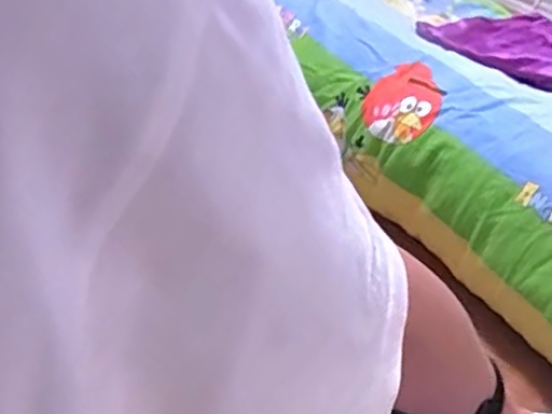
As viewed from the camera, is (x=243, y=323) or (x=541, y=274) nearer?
(x=243, y=323)

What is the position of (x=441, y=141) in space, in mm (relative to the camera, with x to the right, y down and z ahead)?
(204, -80, 805)

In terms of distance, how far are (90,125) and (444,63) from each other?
84.8 cm

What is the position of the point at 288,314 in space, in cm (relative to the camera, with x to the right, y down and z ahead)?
(0.4, 3.2, 19.2)

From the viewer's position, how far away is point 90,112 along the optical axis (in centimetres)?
11.6

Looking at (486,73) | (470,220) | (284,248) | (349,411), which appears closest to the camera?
(284,248)

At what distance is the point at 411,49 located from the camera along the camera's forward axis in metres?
0.95

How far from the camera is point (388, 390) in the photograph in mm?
276

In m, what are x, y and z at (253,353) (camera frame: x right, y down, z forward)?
(-0.006, 0.043, 0.191)

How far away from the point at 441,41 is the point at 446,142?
0.22m

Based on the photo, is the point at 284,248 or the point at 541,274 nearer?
the point at 284,248

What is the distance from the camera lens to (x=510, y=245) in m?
0.72

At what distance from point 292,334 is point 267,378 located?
0.02 meters

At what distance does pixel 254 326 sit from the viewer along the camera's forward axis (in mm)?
183

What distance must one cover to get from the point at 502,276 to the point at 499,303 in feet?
0.11

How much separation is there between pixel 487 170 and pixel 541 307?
0.17 m

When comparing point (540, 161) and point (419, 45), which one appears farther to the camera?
point (419, 45)

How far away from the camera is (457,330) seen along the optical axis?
36.8 cm

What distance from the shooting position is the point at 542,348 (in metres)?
0.71

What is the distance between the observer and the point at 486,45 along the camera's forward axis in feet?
2.99

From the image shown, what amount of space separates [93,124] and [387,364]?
0.636ft

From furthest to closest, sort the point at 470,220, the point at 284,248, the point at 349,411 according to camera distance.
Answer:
the point at 470,220
the point at 349,411
the point at 284,248

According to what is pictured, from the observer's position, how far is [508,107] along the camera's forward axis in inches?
32.50
